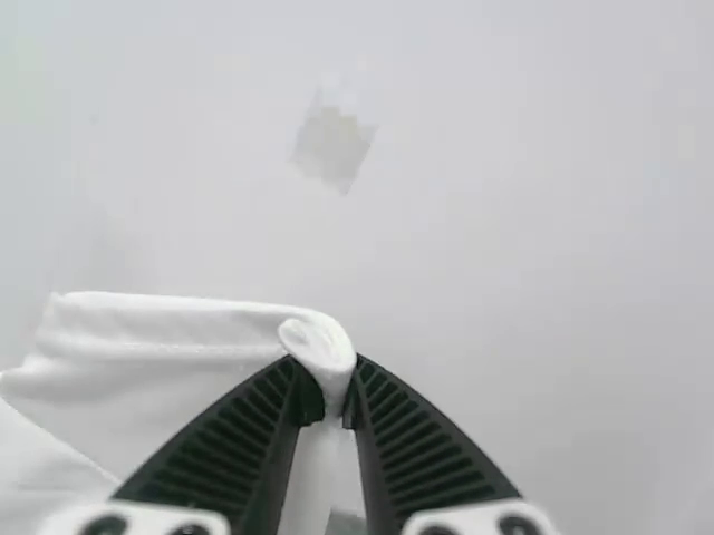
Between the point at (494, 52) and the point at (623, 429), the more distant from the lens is the point at (623, 429).
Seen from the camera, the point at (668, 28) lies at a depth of 42 centimetres.
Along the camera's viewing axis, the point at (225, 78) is 43 centimetres out.
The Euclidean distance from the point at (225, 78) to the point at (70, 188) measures 17 centimetres.
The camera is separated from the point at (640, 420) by 52 centimetres.
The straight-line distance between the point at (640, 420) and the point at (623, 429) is 2 centimetres.
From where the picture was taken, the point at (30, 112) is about 43 centimetres away.
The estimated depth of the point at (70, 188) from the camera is 45 centimetres.
